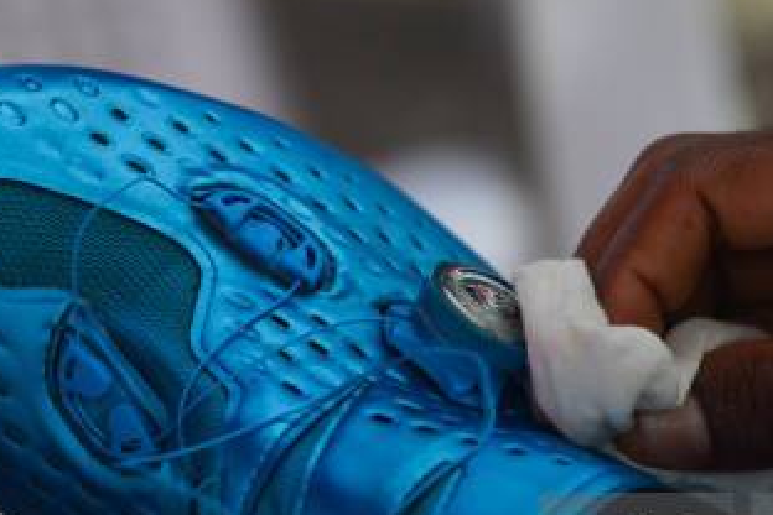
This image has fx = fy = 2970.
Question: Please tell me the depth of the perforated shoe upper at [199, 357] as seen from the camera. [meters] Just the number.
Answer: 0.601

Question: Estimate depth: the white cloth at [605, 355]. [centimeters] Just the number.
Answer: 58.0

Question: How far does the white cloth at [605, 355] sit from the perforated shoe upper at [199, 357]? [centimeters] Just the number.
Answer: 8.4

